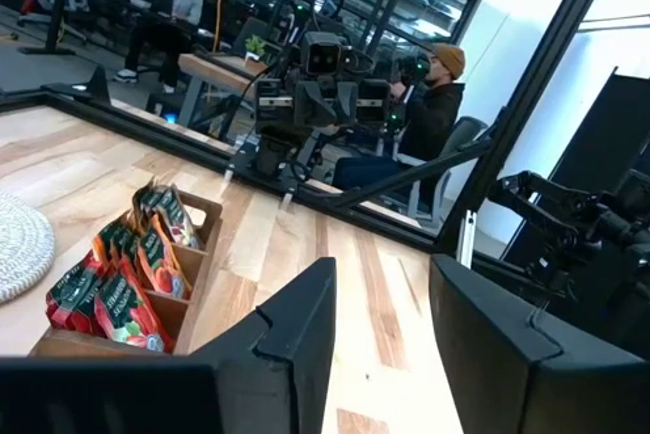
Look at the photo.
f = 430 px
Operator: Given the gripper's current pointing direction, how far ahead of the fingertips is the wooden tray seen at column 63, row 342?
Robot: 3.3 inches.
Operator: Should the end effector go left or right so it's aligned with the wooden tray seen at column 63, row 342?
Robot: Left.
Operator: Am I to the right of the red tea sachet seen at column 125, row 312, meaning I should slide left? True or false?
Robot: True.
